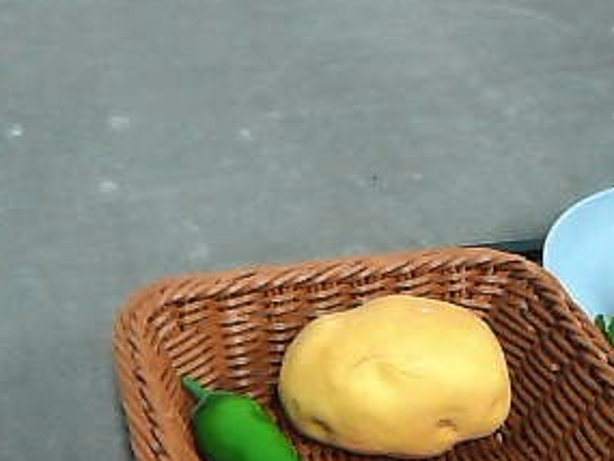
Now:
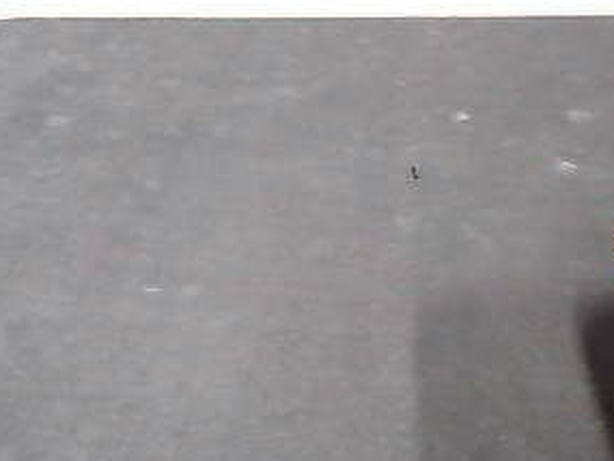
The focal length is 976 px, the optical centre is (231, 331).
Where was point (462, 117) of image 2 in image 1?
[15, 132]
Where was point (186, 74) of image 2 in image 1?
out of view
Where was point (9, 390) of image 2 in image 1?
out of view
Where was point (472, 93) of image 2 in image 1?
[24, 100]
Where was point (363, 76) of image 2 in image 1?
out of view
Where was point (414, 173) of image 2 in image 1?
out of view
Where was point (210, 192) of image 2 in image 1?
out of view
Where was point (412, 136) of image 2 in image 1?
out of view
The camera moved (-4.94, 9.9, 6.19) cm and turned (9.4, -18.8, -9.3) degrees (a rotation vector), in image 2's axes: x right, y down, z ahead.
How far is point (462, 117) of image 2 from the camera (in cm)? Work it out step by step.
In image 1: (15, 132)
Lens distortion: small
Corrected for the turn = (15, 132) rotated by (-9.4, 18.8, 9.3) degrees = (360, 292)
Parallax in y = 292 − 117 = 175 px
Pixels from centre = 292 − 331 = -39 px
Depth = (focal length × move down − pixels from centre × move ahead) / parallax = (976 × 9.9 − (-39) × 6.19) / 175 = (9662.4 − (-241.41)) / 175 = 9903.81 / 175 = 56.6 cm
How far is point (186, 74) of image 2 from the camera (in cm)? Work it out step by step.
In image 1: out of view, so can't triangulate
Depth ≈ 65.2 cm
